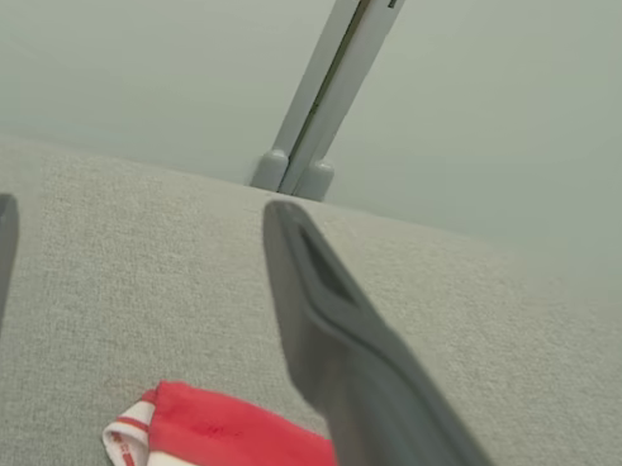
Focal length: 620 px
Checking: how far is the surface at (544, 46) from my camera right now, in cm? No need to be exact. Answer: The surface at (544, 46) sits 91 cm from the camera.
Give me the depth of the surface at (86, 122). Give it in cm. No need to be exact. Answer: Judging by eye, the surface at (86, 122) is 79 cm from the camera.
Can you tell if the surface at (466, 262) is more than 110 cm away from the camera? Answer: Nope.
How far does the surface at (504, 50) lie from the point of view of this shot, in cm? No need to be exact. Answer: The estimated depth of the surface at (504, 50) from the camera is 90 cm.
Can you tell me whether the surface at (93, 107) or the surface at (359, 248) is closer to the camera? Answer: Of the two, the surface at (93, 107) and the surface at (359, 248), the one nearest the camera is the surface at (359, 248).
